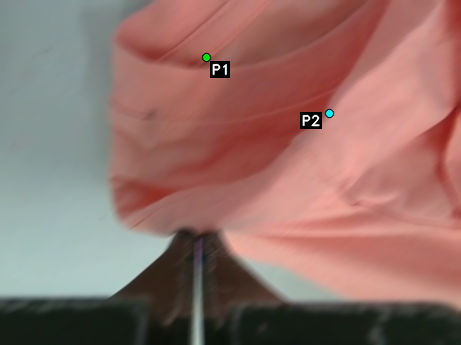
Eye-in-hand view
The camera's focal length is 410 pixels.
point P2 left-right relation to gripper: right
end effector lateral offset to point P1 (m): 0.003 to the right
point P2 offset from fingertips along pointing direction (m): 0.026
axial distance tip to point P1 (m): 0.046
